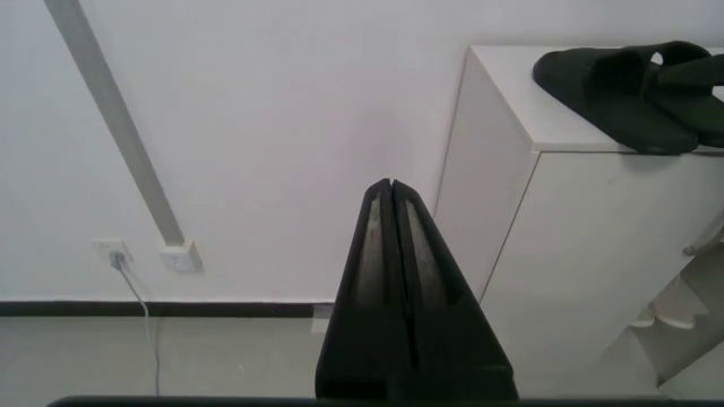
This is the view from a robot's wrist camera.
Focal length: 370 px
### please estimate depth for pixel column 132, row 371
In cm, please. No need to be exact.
About 99 cm.

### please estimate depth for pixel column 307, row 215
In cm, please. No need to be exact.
About 84 cm.

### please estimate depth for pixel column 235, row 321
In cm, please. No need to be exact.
About 109 cm.

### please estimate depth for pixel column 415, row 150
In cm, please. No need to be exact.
About 73 cm.

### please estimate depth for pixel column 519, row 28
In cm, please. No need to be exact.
About 60 cm.

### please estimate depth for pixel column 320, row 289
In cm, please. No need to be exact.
About 104 cm.

